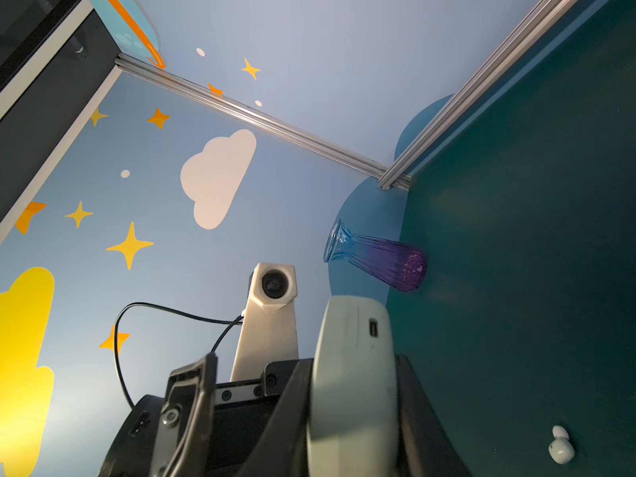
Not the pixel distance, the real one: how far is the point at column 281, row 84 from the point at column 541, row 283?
~0.702 meters
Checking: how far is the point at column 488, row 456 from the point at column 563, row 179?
~0.334 meters
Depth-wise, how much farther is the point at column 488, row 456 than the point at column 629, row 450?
~0.114 meters
